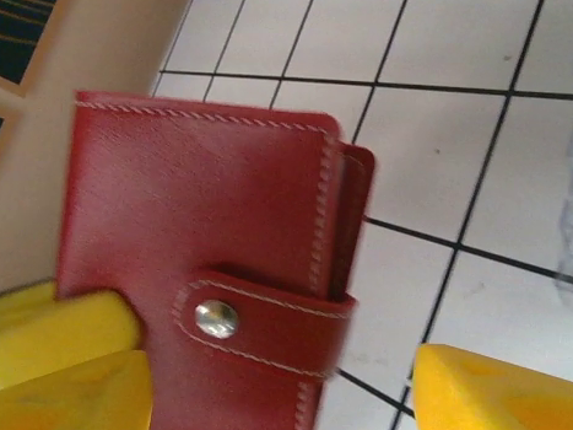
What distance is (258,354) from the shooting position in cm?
12.0

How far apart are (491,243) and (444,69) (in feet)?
0.413

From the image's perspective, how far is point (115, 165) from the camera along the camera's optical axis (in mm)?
116

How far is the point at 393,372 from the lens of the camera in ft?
0.973

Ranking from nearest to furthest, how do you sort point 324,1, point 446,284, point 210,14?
point 446,284, point 324,1, point 210,14

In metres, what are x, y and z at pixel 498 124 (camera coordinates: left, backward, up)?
(-0.130, -0.298, 0.055)

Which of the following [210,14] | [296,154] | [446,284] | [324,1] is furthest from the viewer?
[210,14]

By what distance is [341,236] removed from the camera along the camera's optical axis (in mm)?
126

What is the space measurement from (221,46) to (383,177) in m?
0.261

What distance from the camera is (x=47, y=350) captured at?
0.371 feet

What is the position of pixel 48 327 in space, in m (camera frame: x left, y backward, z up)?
(0.057, -0.114, -0.027)

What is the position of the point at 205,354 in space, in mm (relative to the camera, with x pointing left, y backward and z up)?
(21, -124, -35)

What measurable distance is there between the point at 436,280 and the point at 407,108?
0.401ft

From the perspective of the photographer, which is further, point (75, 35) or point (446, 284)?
point (75, 35)

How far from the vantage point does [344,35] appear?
0.397 meters

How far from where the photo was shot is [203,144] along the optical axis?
112 millimetres

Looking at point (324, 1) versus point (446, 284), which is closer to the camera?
point (446, 284)

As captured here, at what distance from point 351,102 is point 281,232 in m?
0.279

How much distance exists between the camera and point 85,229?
4.79 inches

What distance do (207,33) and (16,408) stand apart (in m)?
0.509

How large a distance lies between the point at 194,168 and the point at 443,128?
24.5cm

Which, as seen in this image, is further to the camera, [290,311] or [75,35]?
[75,35]

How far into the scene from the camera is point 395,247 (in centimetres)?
31.8
